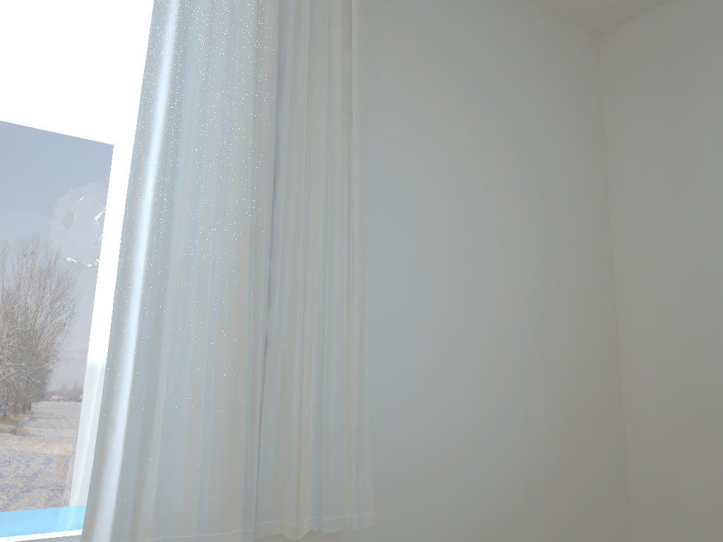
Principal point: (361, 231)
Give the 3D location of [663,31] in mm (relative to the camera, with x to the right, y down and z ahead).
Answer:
(1347, -894, 2788)

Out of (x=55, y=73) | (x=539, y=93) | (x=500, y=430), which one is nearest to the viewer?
(x=55, y=73)

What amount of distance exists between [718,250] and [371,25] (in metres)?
1.60

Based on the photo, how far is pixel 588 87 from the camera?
9.70ft

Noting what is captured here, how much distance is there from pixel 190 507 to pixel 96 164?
0.93 m

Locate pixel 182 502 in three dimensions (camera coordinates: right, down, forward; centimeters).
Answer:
(-43, 65, 150)

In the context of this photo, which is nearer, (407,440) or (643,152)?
(407,440)

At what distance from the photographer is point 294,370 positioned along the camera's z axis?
1754mm

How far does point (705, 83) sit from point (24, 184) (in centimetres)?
254

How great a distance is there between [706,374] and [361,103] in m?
1.68

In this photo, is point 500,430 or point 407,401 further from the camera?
point 500,430

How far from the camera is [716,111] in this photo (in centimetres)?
253

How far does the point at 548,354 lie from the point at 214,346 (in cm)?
142

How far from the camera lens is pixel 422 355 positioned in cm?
213

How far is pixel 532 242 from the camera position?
254 centimetres

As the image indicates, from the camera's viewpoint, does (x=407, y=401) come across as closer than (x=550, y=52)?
Yes

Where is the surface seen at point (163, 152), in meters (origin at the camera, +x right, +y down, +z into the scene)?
(-0.53, -0.21, 1.66)

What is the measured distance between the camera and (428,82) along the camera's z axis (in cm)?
237

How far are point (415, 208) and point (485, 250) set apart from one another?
36 cm

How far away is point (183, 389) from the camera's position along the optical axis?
1561 mm

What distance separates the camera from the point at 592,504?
2.46 metres

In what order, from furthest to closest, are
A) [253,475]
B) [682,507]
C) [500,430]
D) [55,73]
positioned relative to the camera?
[682,507] → [500,430] → [55,73] → [253,475]

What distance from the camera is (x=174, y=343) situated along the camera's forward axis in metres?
1.56
